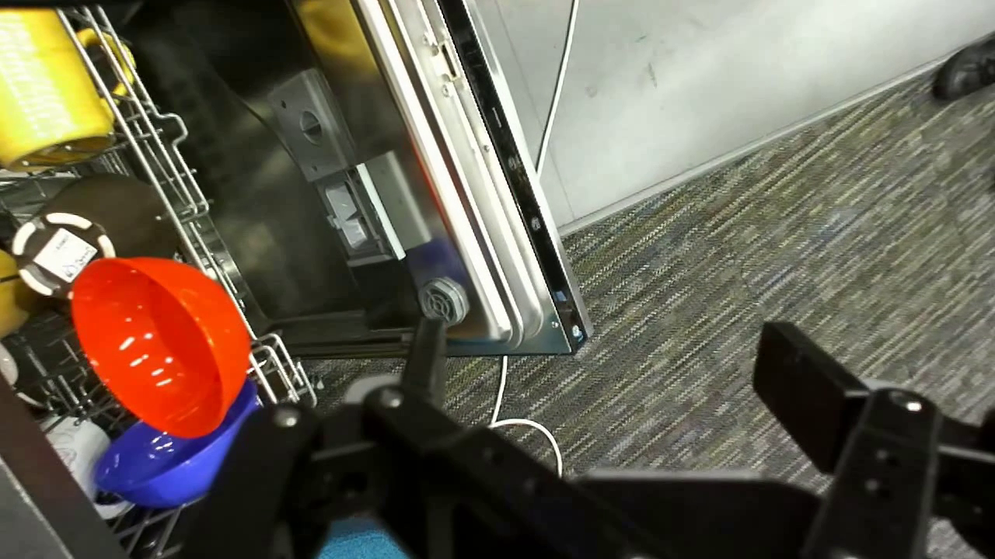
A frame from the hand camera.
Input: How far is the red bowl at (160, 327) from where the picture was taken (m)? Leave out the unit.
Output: 0.418
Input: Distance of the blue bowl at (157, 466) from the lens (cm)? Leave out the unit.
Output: 46.6
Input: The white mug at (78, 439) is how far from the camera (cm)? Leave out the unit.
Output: 48.7
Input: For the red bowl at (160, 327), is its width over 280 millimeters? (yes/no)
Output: no
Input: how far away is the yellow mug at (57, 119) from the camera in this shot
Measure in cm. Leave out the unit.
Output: 41.6
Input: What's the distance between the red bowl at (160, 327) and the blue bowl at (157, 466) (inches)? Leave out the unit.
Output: 5.2
